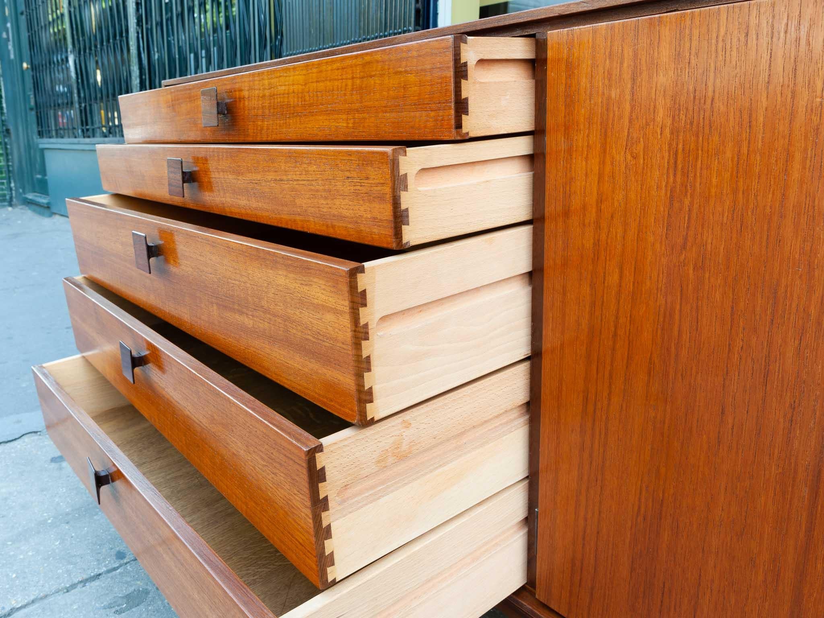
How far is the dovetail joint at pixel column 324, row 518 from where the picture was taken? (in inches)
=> 31.4in
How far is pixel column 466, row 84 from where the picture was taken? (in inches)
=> 31.1in
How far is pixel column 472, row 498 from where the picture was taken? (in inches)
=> 36.8in
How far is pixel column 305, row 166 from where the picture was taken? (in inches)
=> 34.1in
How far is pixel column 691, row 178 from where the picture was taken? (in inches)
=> 30.6in
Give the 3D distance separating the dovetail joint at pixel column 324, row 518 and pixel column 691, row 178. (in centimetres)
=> 46.1cm
